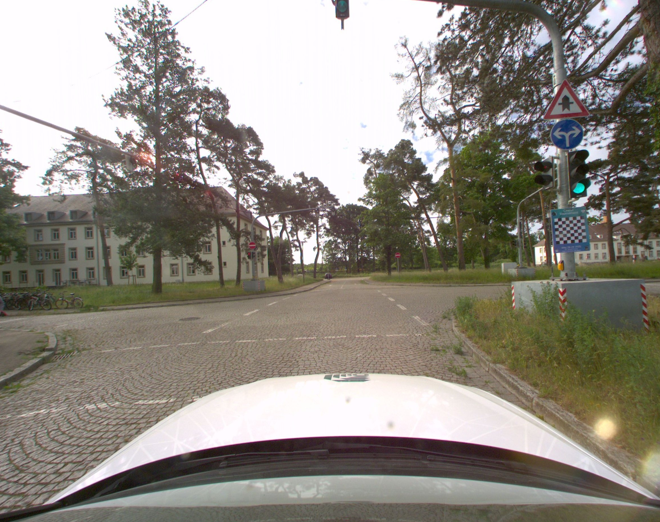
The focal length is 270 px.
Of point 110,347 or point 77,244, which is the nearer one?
point 110,347

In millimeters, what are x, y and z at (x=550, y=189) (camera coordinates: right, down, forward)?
(4372, -1398, 5259)

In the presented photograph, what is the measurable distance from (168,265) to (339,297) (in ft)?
139

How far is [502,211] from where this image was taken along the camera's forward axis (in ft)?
104

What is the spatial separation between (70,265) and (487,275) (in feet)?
210

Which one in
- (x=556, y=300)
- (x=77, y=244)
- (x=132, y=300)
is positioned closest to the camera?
(x=556, y=300)

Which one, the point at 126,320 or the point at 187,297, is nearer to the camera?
the point at 126,320

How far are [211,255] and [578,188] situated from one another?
161 ft

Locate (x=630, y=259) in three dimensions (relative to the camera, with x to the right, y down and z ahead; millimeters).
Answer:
(24246, -143, 20940)

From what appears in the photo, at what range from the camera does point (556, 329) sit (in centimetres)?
359

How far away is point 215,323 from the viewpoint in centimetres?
925

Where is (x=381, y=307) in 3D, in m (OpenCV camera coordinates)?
(2.06, 1.84, 10.81)

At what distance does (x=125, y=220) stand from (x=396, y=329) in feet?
73.8

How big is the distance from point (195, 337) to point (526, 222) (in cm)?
7593

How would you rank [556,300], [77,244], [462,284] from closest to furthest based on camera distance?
[556,300] → [462,284] → [77,244]

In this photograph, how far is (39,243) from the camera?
164 feet

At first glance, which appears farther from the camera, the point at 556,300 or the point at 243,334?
the point at 243,334

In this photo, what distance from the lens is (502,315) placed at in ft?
17.3

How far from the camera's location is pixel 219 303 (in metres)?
17.3

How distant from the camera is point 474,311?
6.58 metres

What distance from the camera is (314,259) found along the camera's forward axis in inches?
2074

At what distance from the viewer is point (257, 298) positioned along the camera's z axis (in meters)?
19.8

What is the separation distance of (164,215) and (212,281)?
20.2 meters
